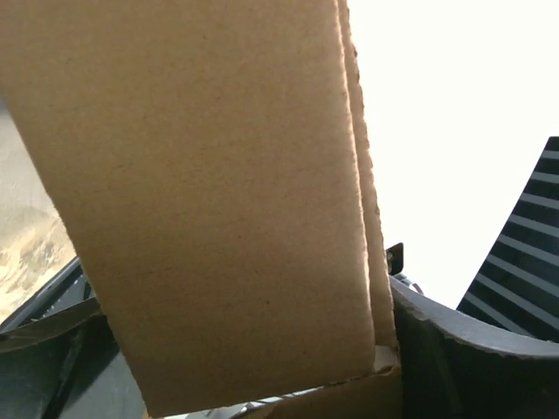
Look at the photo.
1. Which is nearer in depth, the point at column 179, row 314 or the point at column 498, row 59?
the point at column 179, row 314
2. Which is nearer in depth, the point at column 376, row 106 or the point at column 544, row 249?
the point at column 376, row 106
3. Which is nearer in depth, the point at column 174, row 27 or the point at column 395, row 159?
the point at column 174, row 27
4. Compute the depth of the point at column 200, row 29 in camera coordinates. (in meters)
~0.069 m
